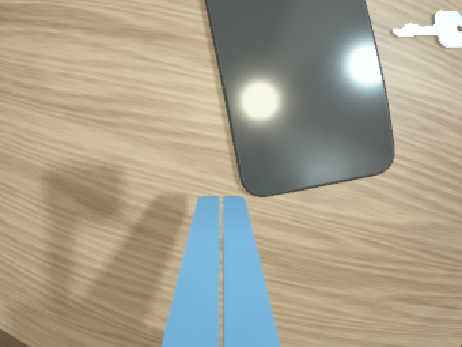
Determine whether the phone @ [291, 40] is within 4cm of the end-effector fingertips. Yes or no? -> no
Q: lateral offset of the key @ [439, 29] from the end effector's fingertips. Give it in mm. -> 115mm to the right
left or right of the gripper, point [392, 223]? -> right
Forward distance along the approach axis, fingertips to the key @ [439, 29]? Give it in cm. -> approx. 7.3cm
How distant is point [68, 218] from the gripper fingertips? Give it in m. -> approx. 0.118m
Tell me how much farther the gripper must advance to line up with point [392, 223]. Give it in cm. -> approx. 3.6cm
